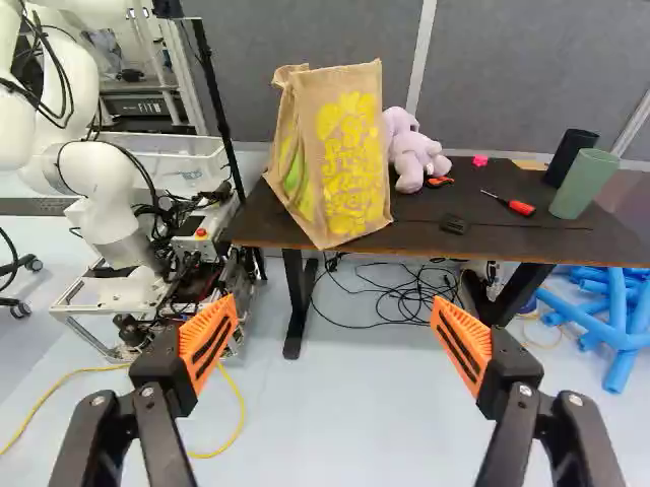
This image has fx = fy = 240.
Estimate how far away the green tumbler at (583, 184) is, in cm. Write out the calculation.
Physical size: about 8.1 cm
Edges: (567, 175), (598, 193)
Size in pixels = sqrt((598 - 567)^2 + (193 - 175)^2) = 36 px
Distance = focal length * physical size / size in pixels = 240 * 8.1 / 36 = 54.0 cm
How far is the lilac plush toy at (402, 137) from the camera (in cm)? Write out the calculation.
Physical size: about 23.9 cm
Edges: (386, 109), (423, 175)
Size in pixels = sqrt((423 - 386)^2 + (175 - 109)^2) = 76 px
Distance = focal length * physical size / size in pixels = 240 * 23.9 / 76 = 75.5 cm
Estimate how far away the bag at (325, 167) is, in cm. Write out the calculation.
Physical size: about 31.6 cm
Edges: (318, 69), (331, 246)
Size in pixels = sqrt((331 - 318)^2 + (246 - 69)^2) = 177 px
Distance = focal length * physical size / size in pixels = 240 * 31.6 / 177 = 42.8 cm
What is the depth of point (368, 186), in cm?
50.4
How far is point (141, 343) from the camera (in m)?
0.896
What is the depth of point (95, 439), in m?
0.086
